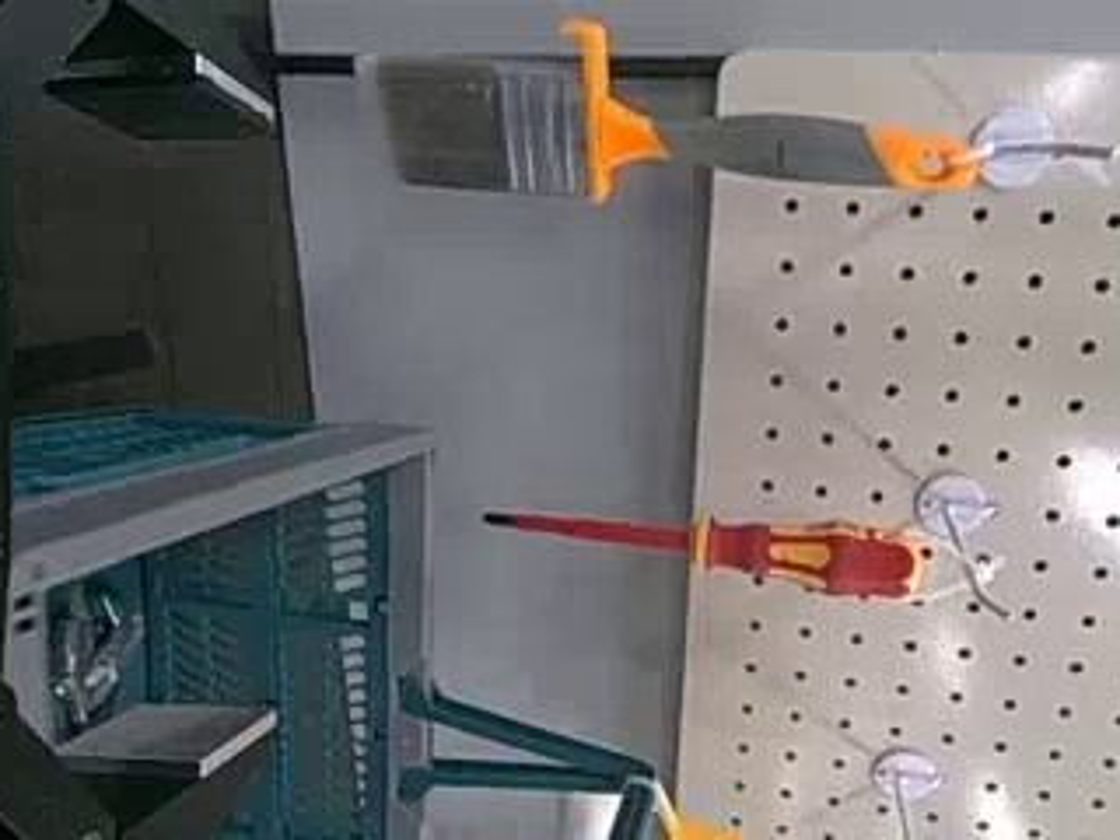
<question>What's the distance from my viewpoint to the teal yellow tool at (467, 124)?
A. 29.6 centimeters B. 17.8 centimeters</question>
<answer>A. 29.6 centimeters</answer>
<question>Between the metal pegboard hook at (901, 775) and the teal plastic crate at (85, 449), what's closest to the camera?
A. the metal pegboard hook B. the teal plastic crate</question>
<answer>B. the teal plastic crate</answer>
